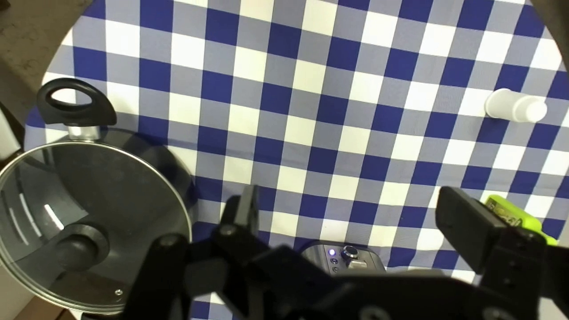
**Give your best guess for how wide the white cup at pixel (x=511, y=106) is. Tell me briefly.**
Maybe 1.6 inches.

